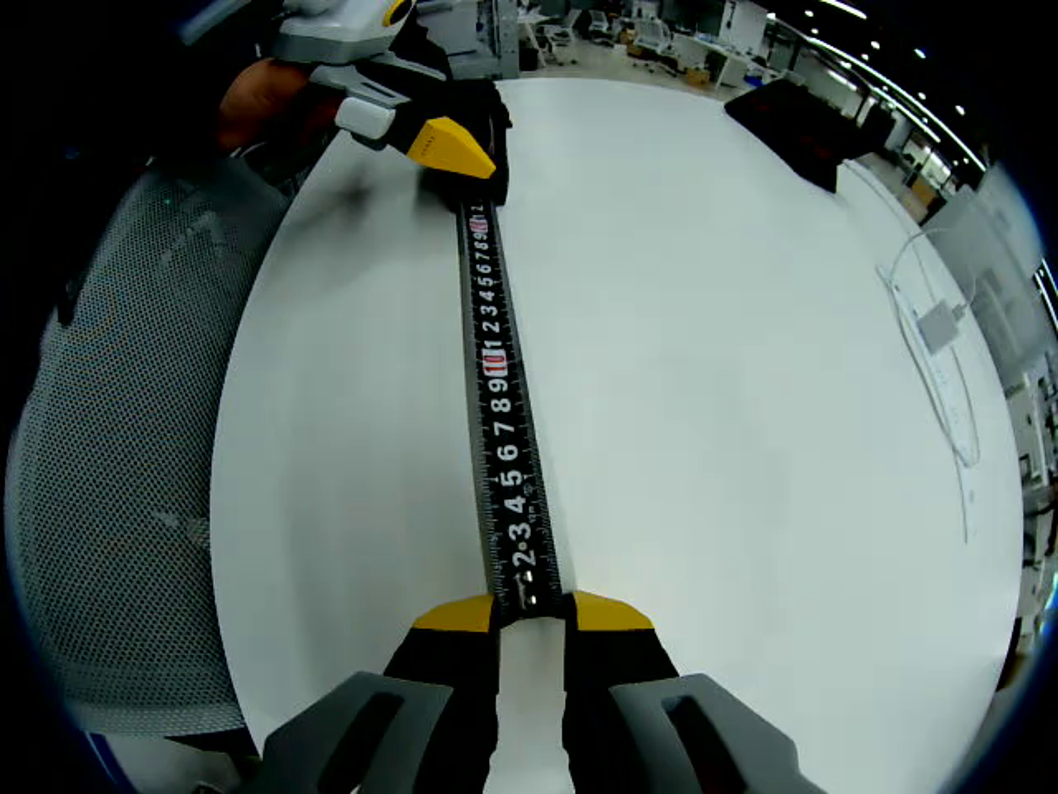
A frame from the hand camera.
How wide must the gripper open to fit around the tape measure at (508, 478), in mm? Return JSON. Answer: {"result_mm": 22}
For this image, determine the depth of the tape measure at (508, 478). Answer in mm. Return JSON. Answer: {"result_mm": 121}
